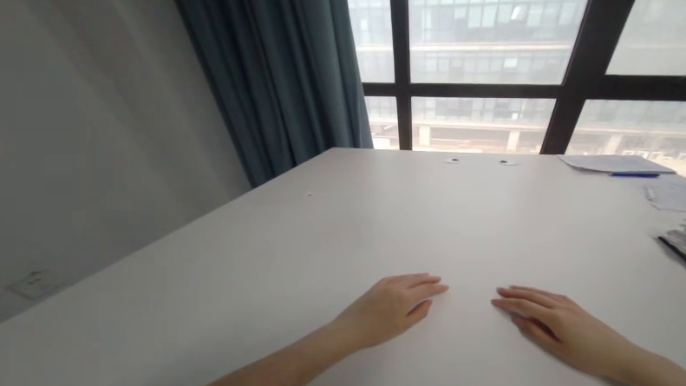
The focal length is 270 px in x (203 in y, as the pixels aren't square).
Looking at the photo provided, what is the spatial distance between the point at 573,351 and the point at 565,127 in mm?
1407

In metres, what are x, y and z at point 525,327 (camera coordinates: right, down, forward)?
(0.203, 0.205, 0.246)

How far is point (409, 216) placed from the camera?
0.58m

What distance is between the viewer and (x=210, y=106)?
58.41 inches

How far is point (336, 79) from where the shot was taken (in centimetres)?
130.8

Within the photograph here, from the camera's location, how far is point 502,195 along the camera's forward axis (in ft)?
1.96

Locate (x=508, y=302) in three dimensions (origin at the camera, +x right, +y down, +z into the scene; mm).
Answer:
(196, 176, 271)

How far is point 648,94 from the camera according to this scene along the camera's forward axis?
946 mm

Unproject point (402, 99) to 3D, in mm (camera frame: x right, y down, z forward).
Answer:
(310, -621, 1412)

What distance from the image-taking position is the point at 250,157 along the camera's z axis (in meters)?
1.59

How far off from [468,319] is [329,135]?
1.29 metres

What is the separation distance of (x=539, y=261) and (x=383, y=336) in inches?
11.85

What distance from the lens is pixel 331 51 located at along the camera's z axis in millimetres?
1267

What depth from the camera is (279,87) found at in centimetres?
140.4

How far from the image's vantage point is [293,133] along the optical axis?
1.49m
